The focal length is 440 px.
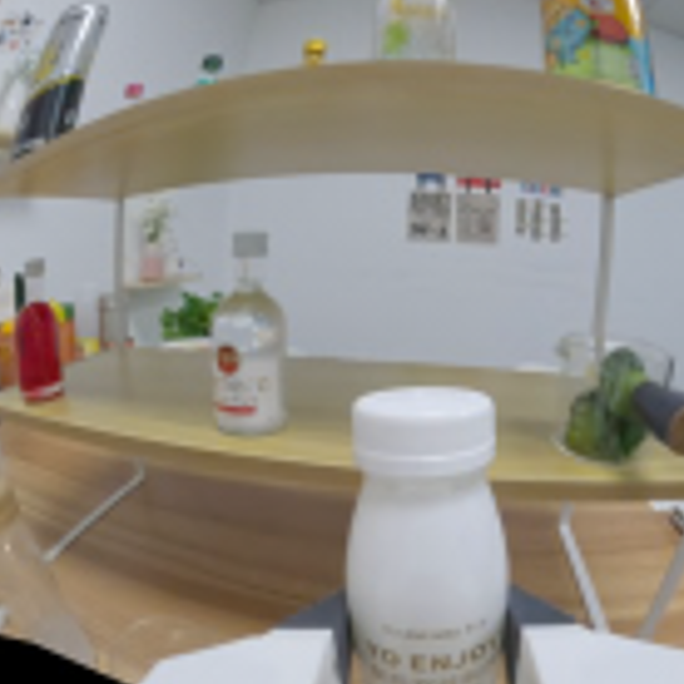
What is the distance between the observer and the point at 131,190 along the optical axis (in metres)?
0.362

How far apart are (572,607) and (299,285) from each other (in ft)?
6.387

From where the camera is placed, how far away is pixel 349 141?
244 mm

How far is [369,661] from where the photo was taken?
94 mm

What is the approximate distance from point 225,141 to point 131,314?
4.678ft

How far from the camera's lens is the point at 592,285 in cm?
177.5

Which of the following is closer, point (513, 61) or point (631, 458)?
point (631, 458)

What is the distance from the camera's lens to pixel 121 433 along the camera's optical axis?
0.209 metres

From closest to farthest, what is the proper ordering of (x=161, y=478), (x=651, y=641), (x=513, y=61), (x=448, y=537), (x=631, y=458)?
(x=448, y=537)
(x=631, y=458)
(x=651, y=641)
(x=161, y=478)
(x=513, y=61)

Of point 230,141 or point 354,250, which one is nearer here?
point 230,141

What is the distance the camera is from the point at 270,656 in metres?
0.075

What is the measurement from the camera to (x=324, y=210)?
2.009m

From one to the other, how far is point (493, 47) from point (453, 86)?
7.137 ft

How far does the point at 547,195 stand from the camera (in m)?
1.756

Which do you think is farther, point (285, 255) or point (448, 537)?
point (285, 255)

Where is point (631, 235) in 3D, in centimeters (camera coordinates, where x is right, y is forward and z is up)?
(134.5, 168.4, 54.8)

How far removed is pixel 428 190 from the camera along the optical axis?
1881mm

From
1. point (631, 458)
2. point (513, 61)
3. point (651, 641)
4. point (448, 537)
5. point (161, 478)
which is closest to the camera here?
point (448, 537)

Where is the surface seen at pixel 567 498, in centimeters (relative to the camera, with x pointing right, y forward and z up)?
(9.6, 16.0, -6.7)

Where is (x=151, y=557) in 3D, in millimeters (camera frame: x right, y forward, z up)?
(-181, 327, -185)

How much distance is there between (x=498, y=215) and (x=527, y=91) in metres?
1.867

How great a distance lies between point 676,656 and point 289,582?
1.020 feet

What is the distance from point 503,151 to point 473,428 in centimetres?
21.4
